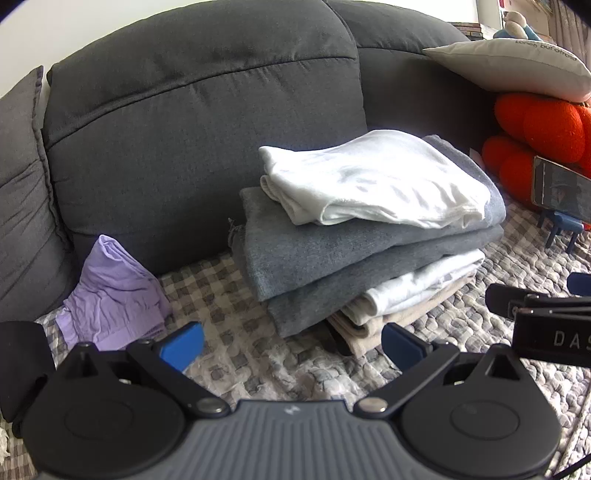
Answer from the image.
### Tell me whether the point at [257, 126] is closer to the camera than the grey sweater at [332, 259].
no

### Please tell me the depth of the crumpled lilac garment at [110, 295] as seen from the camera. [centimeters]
34.5 cm

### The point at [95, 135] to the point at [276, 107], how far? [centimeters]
31.0 cm

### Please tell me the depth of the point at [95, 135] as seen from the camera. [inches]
13.5 in

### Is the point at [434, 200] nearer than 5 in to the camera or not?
no

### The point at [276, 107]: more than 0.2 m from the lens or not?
yes

